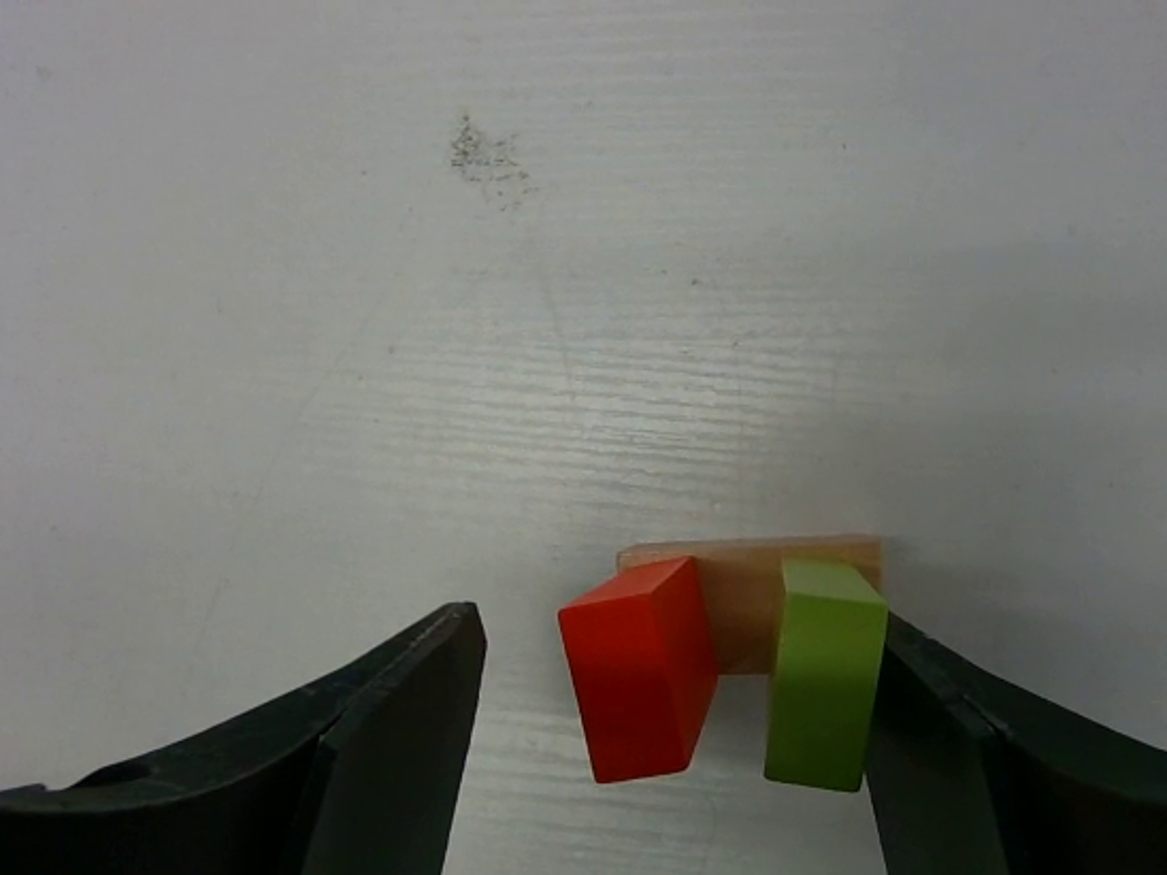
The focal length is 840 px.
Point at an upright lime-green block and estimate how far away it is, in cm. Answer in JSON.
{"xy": [825, 671], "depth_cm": 10.6}
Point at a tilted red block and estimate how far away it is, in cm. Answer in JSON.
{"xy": [642, 671], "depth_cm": 11.0}
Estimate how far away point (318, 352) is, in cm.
19.3
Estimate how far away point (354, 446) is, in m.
0.19
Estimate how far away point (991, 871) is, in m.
0.08
